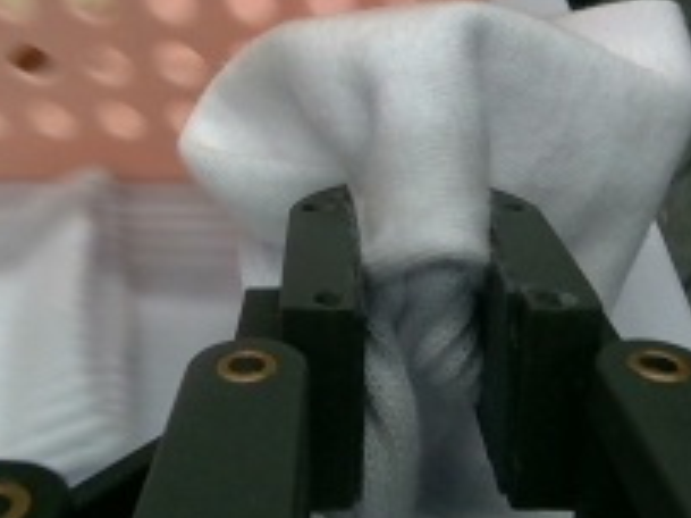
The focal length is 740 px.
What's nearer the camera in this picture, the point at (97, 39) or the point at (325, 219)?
It looks like the point at (325, 219) is nearer.
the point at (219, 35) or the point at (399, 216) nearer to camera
Should be the point at (399, 216).
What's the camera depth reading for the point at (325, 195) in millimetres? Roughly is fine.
Close to 103 millimeters.
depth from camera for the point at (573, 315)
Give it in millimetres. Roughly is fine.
Looks like 75 millimeters.
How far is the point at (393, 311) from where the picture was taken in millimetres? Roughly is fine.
94 millimeters.
